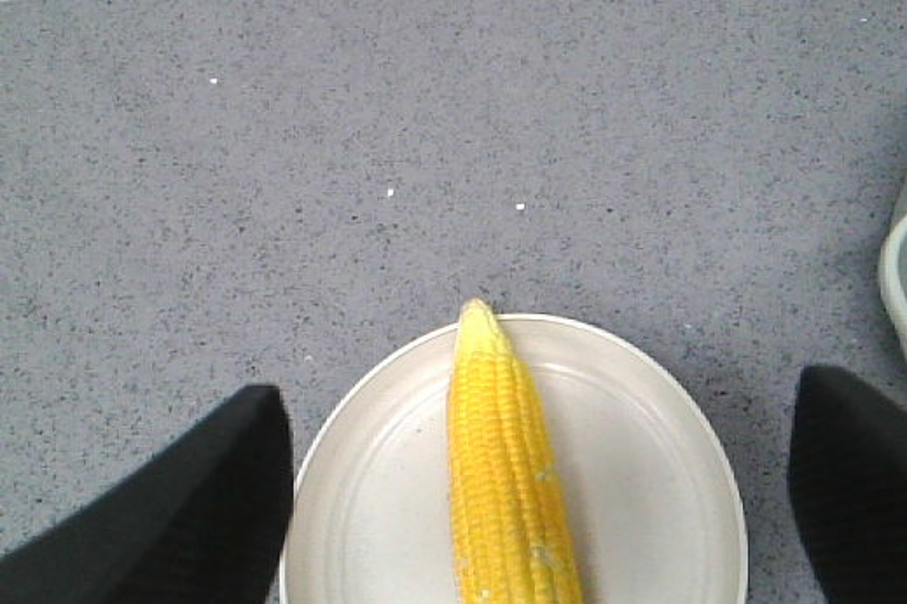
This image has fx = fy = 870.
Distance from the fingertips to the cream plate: 28.6 cm.
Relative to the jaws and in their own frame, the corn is 0.5 cm left, 17.6 cm down and 16.7 cm forward.
